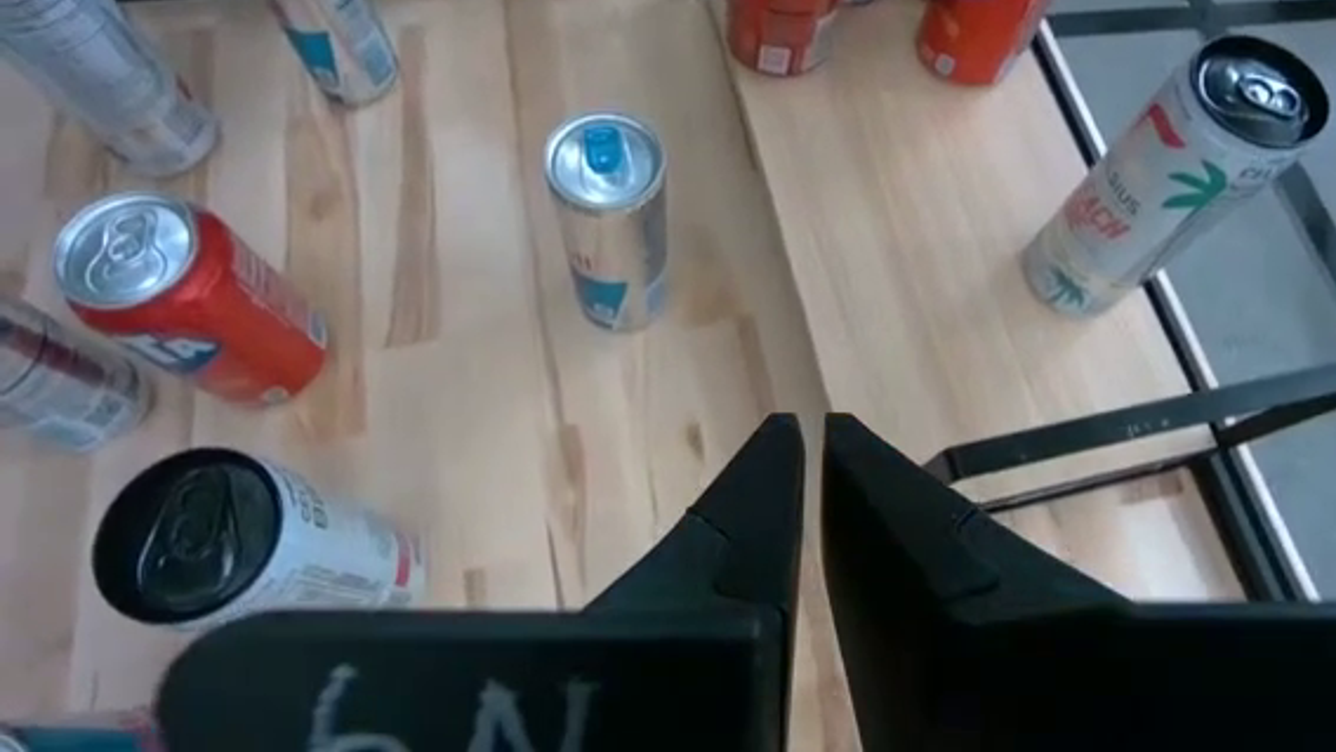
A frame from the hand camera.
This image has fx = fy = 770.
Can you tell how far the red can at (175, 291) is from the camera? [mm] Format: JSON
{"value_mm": 306}
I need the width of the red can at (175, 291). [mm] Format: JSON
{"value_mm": 64}
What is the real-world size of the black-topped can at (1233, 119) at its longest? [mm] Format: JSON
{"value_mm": 154}
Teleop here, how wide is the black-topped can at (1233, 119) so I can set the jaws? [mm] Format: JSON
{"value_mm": 54}
